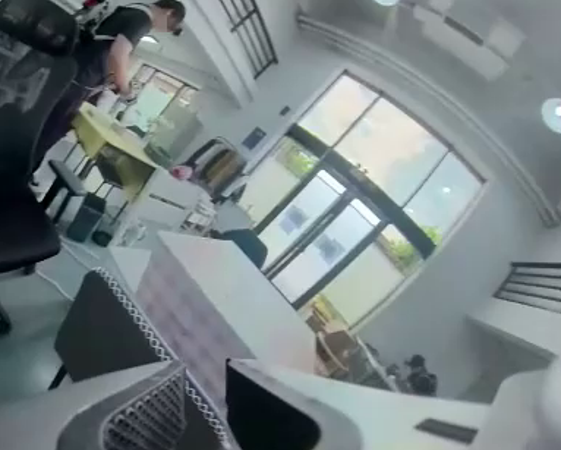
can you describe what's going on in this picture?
it's a tilted view of a bright, high-ceilinged room with white walls, tables and chairs, and big dark-framed windows and glass doors. someone in dark clothes stands at the upper left near a yellowish table. the dark-tipped jaws of a gripper show along the bottom.

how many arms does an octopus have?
eight

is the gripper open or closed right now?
it looks open, with a gap between the two jaws.

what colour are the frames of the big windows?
dark grey or black

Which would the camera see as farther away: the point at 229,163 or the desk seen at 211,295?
the point at 229,163

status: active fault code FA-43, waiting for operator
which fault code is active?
FA-43

